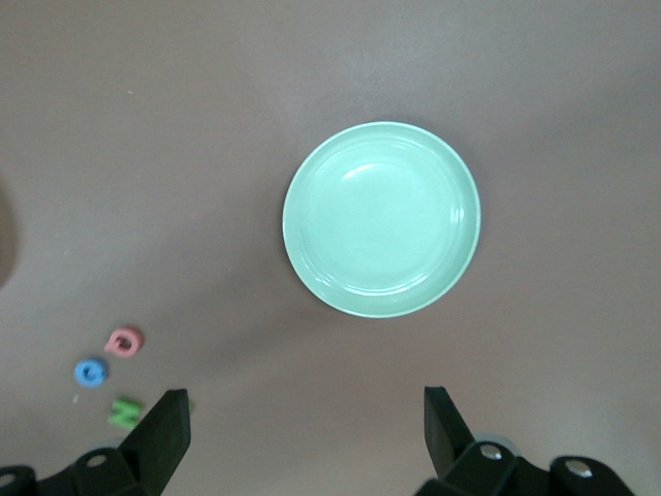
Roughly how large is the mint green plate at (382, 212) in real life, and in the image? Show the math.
Real span ≈ 19.6 cm
Edge pixels: (283, 219), (479, 219)
Apparent span = 479 - 283 = 196 px
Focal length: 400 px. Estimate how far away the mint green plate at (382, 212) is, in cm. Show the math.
Depth = focal length * real span / apparent span = 400 * 19.6 / 196 = 40.0 cm
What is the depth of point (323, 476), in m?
0.498
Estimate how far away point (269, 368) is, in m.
0.461
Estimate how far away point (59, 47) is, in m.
0.376
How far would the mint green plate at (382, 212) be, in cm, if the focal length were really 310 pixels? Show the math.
Depth = focal length * real span / apparent span = 310 * 19.6 / 196 = 31.0 cm
